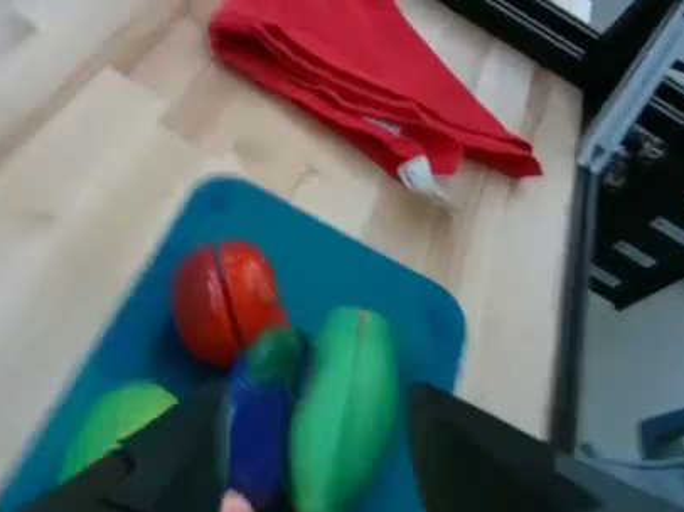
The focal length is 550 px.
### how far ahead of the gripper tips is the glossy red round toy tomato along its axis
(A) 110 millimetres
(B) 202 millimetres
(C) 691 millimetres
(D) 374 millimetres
A

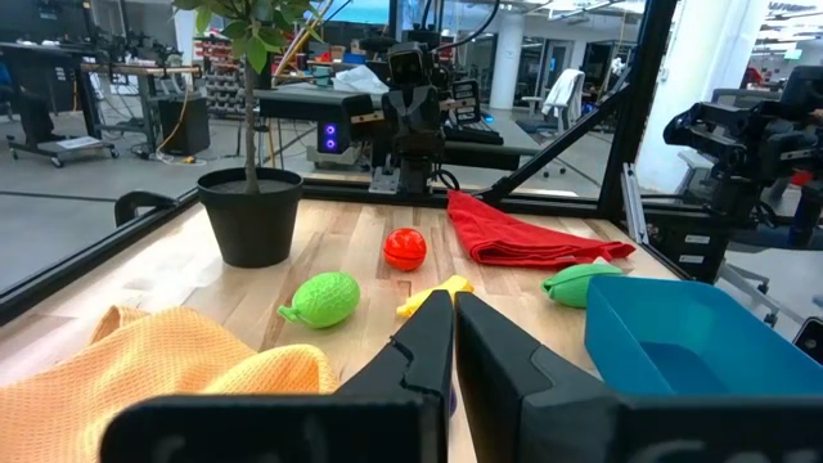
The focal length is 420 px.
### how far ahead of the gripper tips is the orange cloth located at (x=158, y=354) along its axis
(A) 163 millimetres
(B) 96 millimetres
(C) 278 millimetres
A

